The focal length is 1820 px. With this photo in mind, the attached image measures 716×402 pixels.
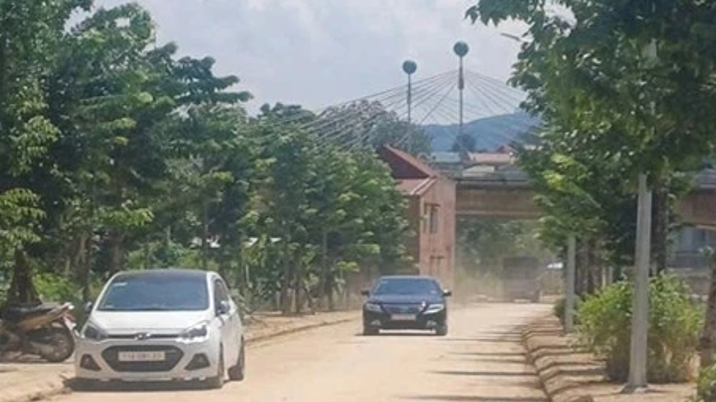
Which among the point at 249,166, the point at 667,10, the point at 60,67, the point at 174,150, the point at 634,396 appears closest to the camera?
the point at 667,10

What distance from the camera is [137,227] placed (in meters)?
35.9

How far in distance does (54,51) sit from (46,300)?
8844 mm

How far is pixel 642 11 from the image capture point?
12.6 metres

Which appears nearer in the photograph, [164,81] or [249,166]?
[164,81]

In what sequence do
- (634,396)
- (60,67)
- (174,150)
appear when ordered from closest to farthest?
(634,396)
(60,67)
(174,150)

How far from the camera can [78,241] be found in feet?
114

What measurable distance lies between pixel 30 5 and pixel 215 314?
495cm

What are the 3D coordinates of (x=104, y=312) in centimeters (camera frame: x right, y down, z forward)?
(-346, 153, 2478)

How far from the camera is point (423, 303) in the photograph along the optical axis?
153 feet

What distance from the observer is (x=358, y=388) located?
24975 millimetres

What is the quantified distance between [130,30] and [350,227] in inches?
1506

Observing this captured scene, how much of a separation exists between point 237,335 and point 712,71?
15.0 meters

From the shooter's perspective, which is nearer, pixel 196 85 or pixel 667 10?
pixel 667 10

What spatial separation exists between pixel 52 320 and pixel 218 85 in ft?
38.3

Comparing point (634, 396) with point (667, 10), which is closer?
point (667, 10)

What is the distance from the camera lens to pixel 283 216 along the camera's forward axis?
61.1 m

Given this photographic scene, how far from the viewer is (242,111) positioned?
155ft

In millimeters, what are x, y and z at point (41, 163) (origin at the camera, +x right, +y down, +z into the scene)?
(-5198, -624, 29824)

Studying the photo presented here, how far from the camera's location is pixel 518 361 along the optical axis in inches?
1386

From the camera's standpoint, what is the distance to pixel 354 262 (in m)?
71.8

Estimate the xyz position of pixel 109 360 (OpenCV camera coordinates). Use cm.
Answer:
(-328, 211, 2399)

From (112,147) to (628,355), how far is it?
37.2 ft
